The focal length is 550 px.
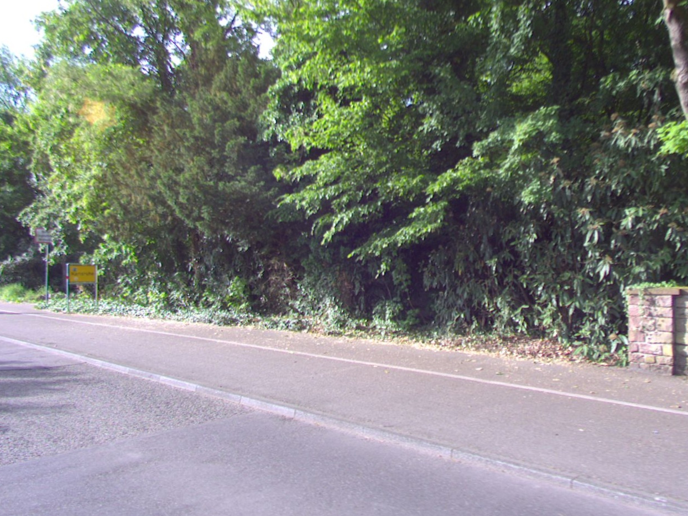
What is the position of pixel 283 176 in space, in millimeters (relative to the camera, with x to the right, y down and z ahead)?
(-1252, -1663, 11742)

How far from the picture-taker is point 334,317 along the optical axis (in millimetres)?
12245

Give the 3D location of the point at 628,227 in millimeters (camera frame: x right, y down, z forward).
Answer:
(4220, -445, 7841)

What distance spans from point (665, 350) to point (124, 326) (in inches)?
555

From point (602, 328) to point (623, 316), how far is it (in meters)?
0.45

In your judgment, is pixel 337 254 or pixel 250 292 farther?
pixel 250 292

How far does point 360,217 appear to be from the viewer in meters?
10.8

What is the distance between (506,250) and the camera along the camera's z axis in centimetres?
1074

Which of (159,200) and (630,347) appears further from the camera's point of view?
(159,200)

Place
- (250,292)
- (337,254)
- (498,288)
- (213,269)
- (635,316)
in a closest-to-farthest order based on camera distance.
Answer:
(635,316), (498,288), (337,254), (250,292), (213,269)

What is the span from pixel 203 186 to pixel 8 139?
32.4 metres

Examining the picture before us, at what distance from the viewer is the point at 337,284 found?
41.8 feet

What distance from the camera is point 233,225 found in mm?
12466

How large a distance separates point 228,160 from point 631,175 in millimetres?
8610

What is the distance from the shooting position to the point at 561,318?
34.1 feet

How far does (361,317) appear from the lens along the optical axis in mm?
12513

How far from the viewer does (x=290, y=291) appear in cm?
1445

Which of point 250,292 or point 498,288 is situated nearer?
point 498,288

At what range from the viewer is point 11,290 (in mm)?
33470

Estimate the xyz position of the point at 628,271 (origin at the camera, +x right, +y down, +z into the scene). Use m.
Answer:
(4.36, 0.21, 8.09)

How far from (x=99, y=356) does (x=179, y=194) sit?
3870mm

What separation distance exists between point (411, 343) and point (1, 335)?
418 inches

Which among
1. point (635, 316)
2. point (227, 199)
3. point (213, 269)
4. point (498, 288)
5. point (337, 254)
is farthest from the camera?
point (213, 269)
